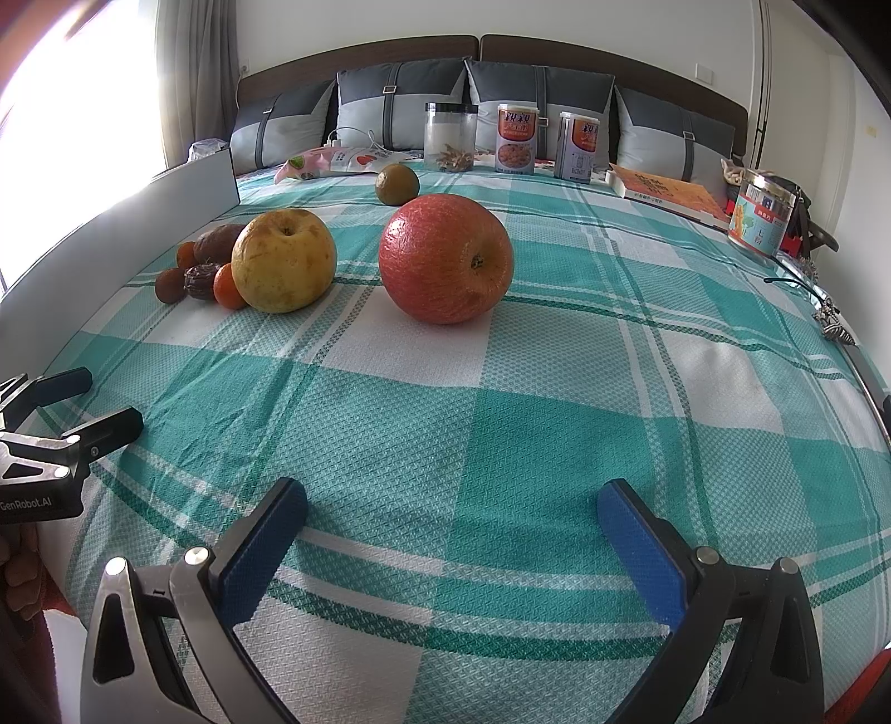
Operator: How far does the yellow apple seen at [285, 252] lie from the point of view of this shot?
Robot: 15.7 cm
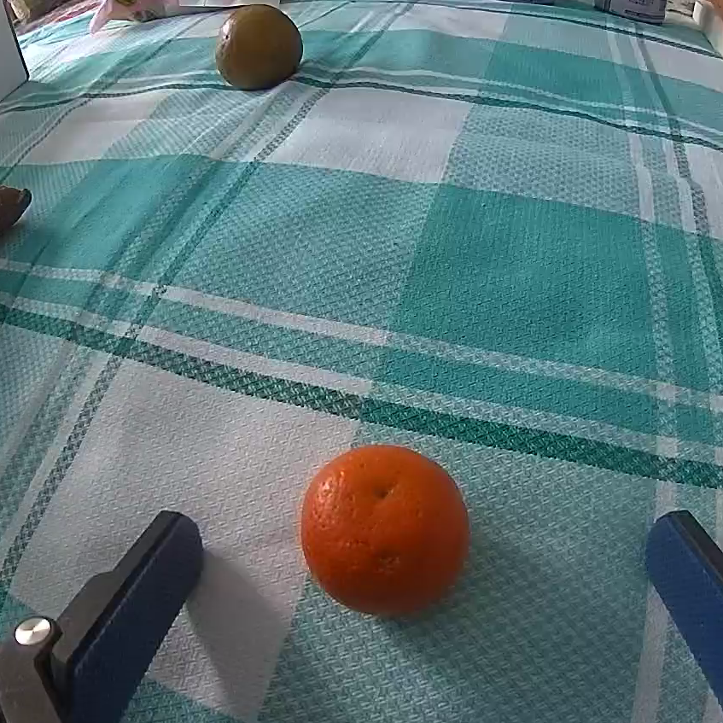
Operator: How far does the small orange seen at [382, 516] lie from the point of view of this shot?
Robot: 9.0 cm
